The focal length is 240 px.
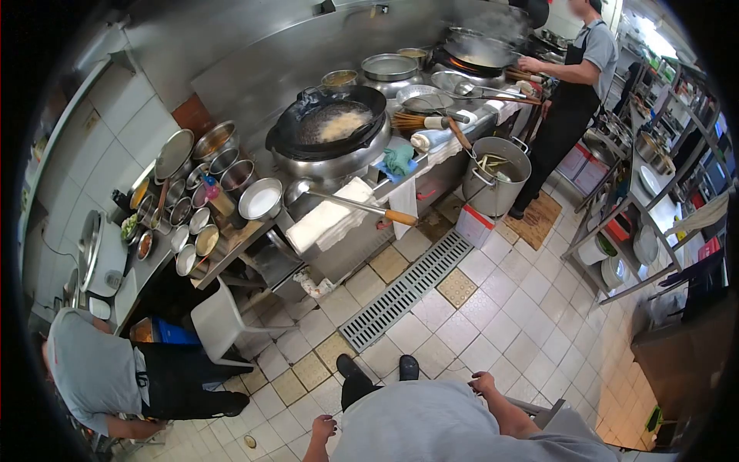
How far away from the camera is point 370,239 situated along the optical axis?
1433 mm

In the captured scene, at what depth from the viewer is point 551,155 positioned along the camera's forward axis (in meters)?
1.688

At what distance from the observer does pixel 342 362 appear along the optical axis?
129.3 centimetres

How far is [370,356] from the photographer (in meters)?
1.327

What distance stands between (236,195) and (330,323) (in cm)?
98.9

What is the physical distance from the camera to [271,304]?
146.8 cm

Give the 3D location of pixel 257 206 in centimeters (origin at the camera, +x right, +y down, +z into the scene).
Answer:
(-42.6, -12.5, 73.0)

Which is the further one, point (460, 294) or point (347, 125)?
point (460, 294)

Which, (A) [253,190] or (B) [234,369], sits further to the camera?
(B) [234,369]

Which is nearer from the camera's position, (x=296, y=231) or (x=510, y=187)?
(x=296, y=231)

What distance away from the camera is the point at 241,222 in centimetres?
75.2

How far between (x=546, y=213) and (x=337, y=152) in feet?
5.732

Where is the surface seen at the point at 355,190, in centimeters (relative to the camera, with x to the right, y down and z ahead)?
(-8.6, -17.1, 76.4)

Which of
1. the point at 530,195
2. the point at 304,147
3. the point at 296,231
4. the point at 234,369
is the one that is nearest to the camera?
the point at 296,231

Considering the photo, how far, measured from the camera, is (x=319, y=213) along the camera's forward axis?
728 mm

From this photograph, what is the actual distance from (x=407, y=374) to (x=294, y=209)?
1045 millimetres

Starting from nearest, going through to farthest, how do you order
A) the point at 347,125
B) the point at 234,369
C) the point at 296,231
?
1. the point at 296,231
2. the point at 347,125
3. the point at 234,369

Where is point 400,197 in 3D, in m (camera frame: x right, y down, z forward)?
(0.070, -0.166, 0.869)

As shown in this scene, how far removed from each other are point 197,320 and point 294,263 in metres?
0.697

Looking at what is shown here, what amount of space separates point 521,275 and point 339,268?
1.242 m

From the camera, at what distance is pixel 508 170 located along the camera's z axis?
111.0cm

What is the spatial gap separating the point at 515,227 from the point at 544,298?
0.572 m

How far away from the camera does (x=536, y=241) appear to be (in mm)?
1557
